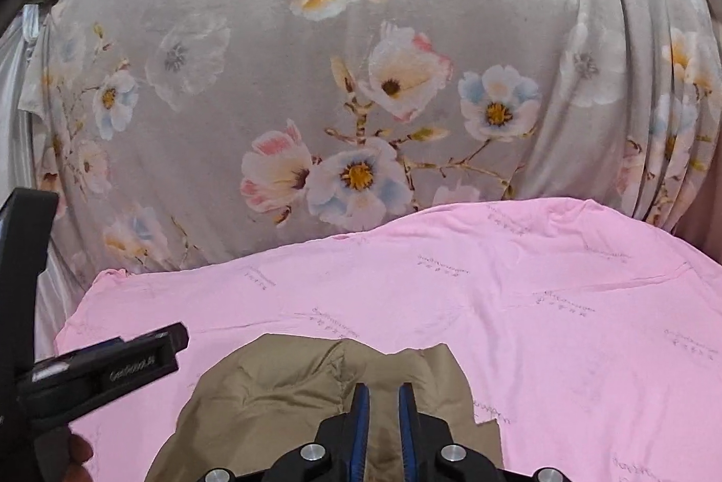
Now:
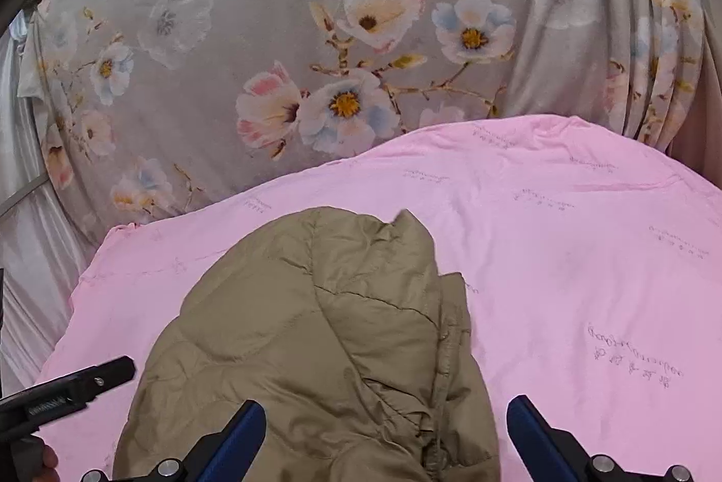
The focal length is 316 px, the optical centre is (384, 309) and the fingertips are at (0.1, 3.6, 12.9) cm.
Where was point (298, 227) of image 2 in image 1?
[327, 361]
